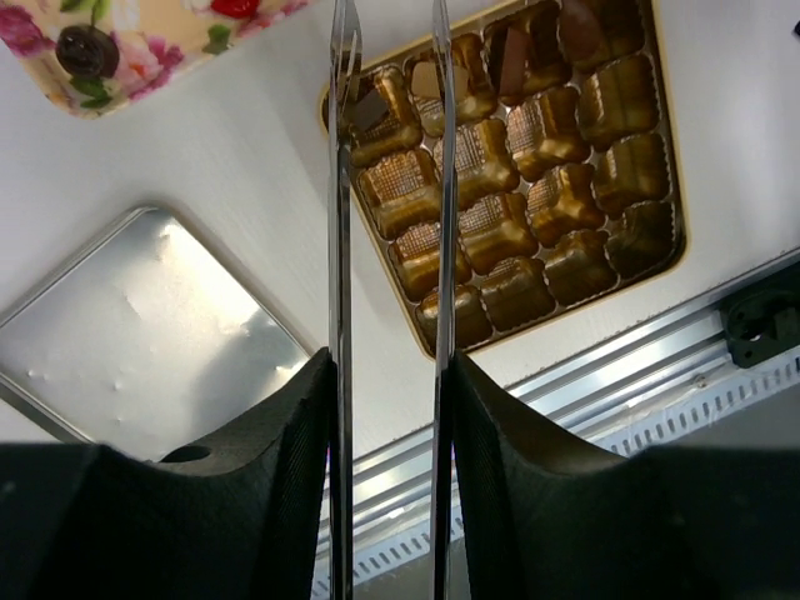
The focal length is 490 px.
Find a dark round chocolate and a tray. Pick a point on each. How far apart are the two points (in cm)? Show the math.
Dark round chocolate: at (88, 53), depth ≈ 25.8 cm
Tray: at (163, 38), depth ≈ 27.1 cm
Gap across the image ≈ 3.7 cm
Depth gap = 27.1 - 25.8 = 1.3 cm
Total distance = sqrt(gap across the image^2 + depth gap^2) = sqrt(3.7^2 + 1.3^2) = 3.9 cm
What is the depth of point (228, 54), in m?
0.28
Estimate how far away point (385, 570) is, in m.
0.46
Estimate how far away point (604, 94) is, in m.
0.29
